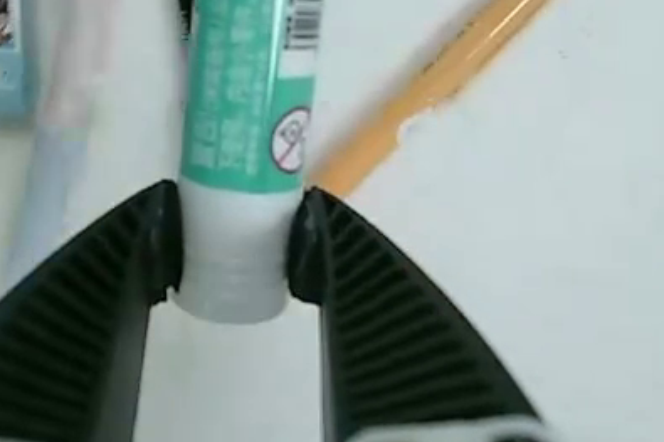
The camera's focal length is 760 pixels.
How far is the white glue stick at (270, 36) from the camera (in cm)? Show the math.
True span ≈ 2.1 cm
Endpoints: (193, 30), (319, 41)
Apparent span = √((319 - 193)² + (41 - 30)²) = 126 px
Distance = focal length × true span / apparent span = 760 × 2.1 / 126 = 12.7 cm
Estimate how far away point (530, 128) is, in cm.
21.7
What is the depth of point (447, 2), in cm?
20.8
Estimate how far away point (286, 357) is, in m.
0.232
